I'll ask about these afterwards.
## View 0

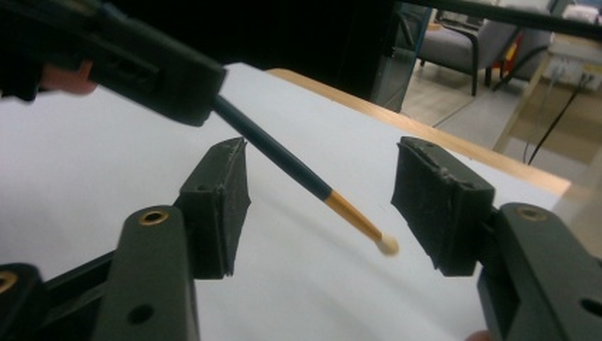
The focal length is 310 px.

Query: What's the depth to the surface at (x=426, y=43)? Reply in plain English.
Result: Maybe 9.8 ft.
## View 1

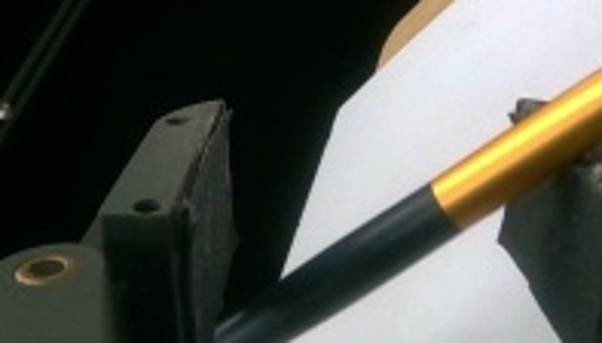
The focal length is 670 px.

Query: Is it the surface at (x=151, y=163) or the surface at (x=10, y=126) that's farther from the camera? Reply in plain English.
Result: That's the surface at (x=10, y=126).
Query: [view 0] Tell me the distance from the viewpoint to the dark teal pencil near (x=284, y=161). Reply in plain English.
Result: Approximately 0.4 ft.
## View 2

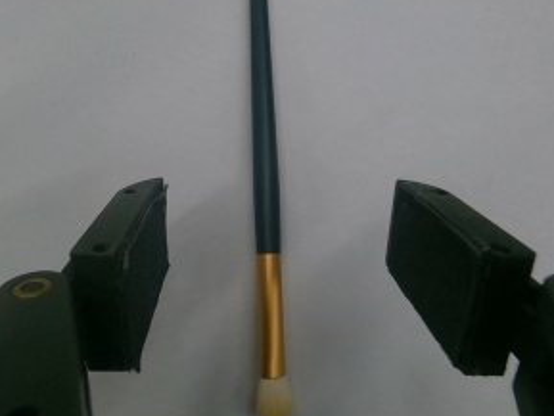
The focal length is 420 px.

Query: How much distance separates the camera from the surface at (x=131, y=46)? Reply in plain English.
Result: I'd estimate 0.4 ft.
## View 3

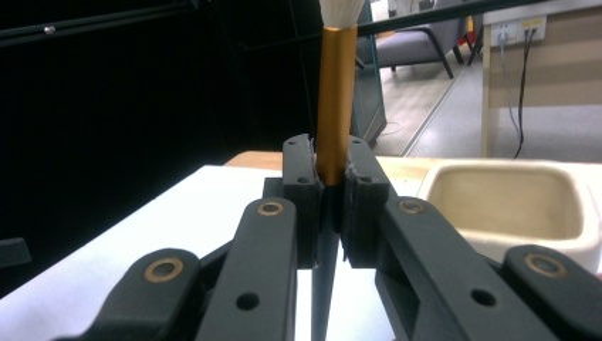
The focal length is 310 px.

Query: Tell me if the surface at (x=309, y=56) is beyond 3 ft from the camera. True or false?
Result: True.
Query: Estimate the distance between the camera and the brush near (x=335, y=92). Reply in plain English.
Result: Roughly 0.3 ft.
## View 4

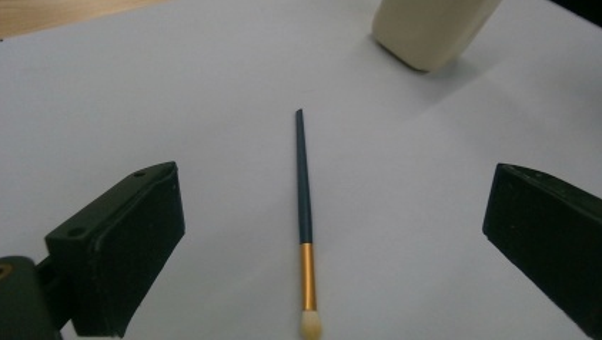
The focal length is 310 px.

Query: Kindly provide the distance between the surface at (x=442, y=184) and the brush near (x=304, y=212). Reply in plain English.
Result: 0.4 ft or so.
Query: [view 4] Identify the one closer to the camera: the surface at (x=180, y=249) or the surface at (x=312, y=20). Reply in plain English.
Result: The surface at (x=180, y=249) is closest.
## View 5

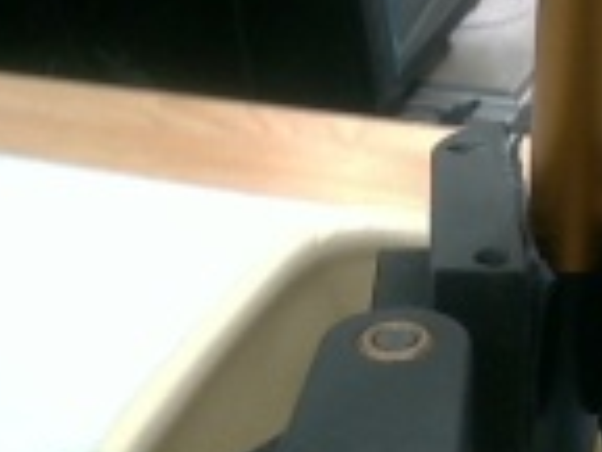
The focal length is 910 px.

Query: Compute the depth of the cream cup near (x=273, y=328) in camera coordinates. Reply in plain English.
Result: About 0.5 ft.
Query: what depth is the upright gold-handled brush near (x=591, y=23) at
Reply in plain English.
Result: Somewhere near 0.3 ft.
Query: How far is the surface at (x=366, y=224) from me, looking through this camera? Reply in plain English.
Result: Somewhere near 0.5 ft.
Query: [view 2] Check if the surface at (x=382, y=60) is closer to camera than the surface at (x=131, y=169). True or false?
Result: False.
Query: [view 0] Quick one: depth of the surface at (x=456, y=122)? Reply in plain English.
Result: Its depth is about 7.4 ft.
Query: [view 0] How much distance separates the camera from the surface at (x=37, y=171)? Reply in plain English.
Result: Estimated at 0.8 ft.
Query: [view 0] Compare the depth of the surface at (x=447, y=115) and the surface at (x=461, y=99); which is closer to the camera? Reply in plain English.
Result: It's the surface at (x=447, y=115).
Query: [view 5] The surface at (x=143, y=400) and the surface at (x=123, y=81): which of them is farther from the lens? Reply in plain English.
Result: The farther one is the surface at (x=123, y=81).
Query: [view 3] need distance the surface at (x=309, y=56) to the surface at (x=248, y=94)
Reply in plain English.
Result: 1.1 ft
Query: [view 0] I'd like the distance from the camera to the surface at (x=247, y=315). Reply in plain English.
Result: The depth is 0.6 ft.
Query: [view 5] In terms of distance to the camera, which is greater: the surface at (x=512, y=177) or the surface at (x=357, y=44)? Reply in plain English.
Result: The surface at (x=357, y=44).
